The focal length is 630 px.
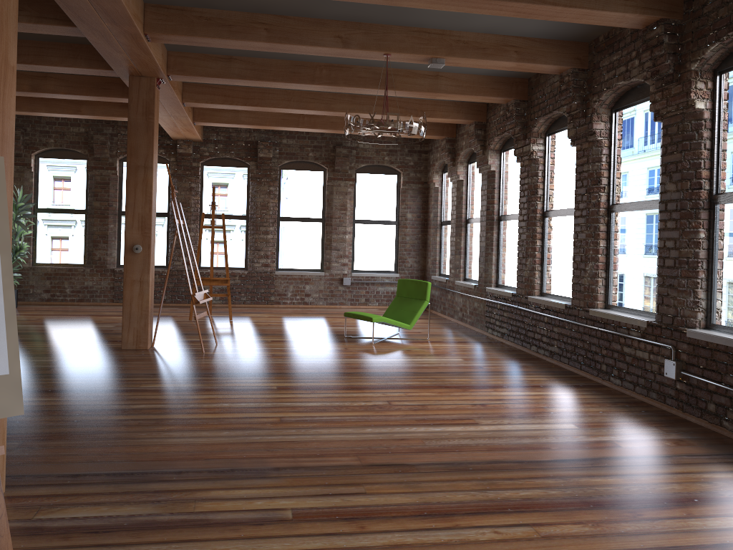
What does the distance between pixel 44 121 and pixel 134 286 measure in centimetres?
601

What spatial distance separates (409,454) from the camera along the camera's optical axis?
3.87 m

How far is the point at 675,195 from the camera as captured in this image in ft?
16.8

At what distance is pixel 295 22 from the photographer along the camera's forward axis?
5962 millimetres

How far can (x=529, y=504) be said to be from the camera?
317 cm

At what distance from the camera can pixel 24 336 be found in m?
7.87

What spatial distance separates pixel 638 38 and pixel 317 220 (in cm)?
777

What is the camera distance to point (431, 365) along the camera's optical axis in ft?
22.1

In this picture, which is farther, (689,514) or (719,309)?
(719,309)

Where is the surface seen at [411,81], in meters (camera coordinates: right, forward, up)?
(0.55, 7.66, 1.98)

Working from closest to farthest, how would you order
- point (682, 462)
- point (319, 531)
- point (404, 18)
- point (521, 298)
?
1. point (319, 531)
2. point (682, 462)
3. point (404, 18)
4. point (521, 298)

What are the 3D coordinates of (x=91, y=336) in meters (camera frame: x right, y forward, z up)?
(-3.48, 8.02, -1.15)

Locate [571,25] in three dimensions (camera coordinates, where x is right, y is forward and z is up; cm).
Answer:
(193, 598, 208)

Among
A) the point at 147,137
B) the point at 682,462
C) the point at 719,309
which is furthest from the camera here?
the point at 147,137

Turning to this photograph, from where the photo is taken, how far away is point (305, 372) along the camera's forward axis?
6213 mm

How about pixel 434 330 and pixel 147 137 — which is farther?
pixel 434 330

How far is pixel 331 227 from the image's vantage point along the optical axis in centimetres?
1238

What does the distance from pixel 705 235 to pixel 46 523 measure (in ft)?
15.6

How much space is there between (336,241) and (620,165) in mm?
6908

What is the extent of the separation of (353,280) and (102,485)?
9303 mm

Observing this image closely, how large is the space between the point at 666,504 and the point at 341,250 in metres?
9.49

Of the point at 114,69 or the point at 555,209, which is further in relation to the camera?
the point at 555,209

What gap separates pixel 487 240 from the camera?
935cm
